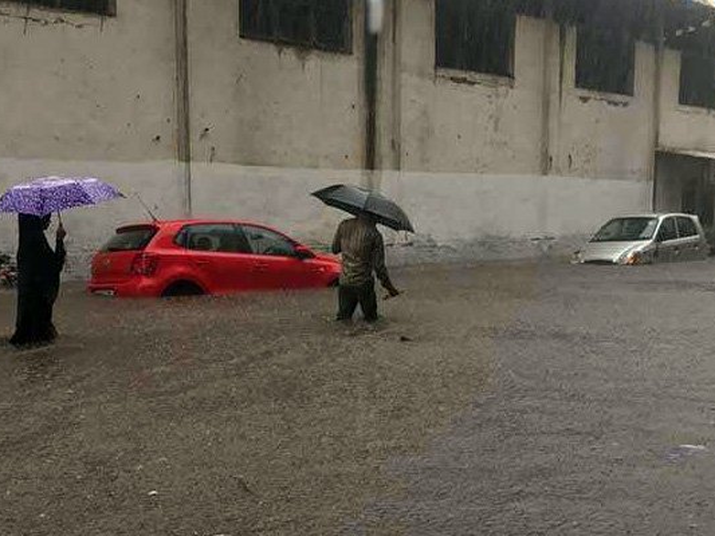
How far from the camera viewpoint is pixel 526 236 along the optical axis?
21.8 m

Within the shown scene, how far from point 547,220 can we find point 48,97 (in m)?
13.6

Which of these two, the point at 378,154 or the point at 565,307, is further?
the point at 378,154

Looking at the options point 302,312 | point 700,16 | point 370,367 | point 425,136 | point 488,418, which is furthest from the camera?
point 700,16

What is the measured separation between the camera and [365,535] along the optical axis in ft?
12.2

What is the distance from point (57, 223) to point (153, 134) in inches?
96.2

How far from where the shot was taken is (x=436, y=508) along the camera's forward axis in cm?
404

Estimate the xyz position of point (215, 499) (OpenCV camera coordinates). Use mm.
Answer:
(-731, 1190, 4160)

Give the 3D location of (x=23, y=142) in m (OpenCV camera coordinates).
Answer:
(-5.62, -2.11, 13.53)

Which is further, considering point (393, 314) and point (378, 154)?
point (378, 154)

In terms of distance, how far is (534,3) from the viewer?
2142 cm

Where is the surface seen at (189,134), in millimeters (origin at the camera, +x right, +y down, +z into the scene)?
(-3182, -2533, 15336)

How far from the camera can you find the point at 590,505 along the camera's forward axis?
4.10 metres

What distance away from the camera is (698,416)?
5830 millimetres

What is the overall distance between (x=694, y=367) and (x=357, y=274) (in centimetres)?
374

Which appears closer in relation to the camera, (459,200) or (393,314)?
(393,314)

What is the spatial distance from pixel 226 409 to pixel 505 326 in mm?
4818

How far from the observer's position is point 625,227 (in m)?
19.2

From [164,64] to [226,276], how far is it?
567 cm

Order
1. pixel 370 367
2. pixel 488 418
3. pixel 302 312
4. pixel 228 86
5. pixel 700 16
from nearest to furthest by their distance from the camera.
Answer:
1. pixel 488 418
2. pixel 370 367
3. pixel 302 312
4. pixel 228 86
5. pixel 700 16

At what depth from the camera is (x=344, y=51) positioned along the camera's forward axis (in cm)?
1767

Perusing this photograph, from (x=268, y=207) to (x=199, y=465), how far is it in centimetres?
1221

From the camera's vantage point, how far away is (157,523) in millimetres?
3839
